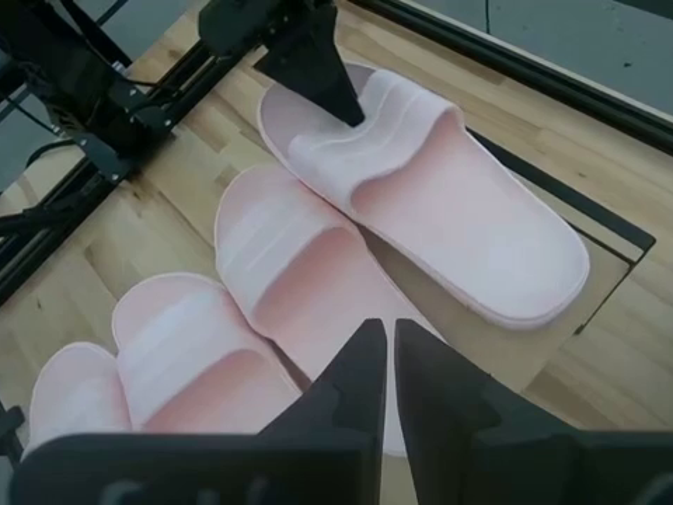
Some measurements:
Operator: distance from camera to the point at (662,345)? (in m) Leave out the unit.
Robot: 0.384
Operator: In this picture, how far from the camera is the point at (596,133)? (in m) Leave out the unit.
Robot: 0.474
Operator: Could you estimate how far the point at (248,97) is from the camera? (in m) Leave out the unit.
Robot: 0.660
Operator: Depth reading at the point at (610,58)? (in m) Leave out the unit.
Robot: 1.396
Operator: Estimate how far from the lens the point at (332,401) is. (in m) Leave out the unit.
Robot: 0.066
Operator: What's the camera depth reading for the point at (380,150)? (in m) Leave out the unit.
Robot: 0.321
